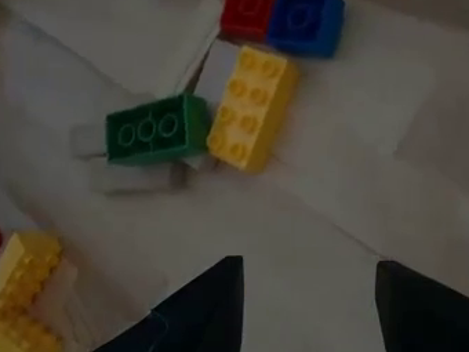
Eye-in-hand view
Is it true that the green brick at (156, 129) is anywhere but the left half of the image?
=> no
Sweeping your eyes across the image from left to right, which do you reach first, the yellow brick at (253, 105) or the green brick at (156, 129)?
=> the green brick
